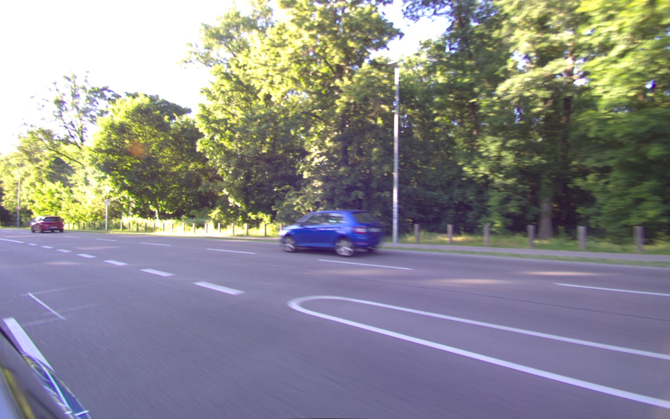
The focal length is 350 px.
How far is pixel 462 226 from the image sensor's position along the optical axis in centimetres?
1674

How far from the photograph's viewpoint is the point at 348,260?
9854 millimetres

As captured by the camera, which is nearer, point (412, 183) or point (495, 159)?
point (495, 159)

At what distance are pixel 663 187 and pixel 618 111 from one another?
337 cm

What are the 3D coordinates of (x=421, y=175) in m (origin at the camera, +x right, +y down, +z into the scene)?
(5.59, -1.95, 21.22)

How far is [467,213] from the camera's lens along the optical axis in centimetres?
1966

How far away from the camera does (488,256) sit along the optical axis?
10.2m

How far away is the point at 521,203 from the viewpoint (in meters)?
17.1

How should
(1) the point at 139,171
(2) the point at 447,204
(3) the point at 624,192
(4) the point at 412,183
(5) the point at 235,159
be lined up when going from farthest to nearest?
(1) the point at 139,171, (5) the point at 235,159, (4) the point at 412,183, (2) the point at 447,204, (3) the point at 624,192

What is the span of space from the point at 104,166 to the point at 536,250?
33180 millimetres

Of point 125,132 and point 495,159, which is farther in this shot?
point 125,132

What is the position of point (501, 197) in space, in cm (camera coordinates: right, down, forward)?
(845, -52, 1711)

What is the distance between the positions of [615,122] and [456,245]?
23.8 feet

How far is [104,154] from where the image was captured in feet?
103

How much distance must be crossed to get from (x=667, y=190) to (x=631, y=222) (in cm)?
162

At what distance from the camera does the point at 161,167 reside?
108 ft

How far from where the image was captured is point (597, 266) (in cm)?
819

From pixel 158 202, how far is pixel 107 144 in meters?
6.71

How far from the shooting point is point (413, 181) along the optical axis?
854 inches

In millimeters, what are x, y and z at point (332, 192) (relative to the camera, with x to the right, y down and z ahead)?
(149, -894, 20624)

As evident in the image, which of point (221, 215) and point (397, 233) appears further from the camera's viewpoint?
point (221, 215)

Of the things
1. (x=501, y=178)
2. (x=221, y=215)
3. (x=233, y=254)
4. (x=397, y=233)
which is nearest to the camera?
(x=397, y=233)

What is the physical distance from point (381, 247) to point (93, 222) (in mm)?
45475
